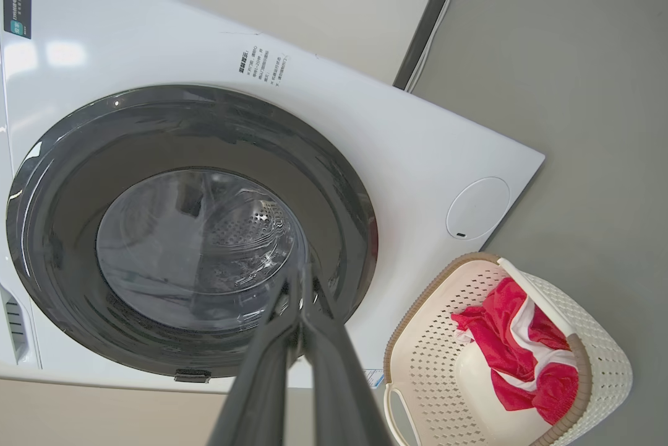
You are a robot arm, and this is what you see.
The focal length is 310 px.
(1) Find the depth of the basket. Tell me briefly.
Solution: 0.558m.
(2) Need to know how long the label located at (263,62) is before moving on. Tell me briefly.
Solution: 0.050m.
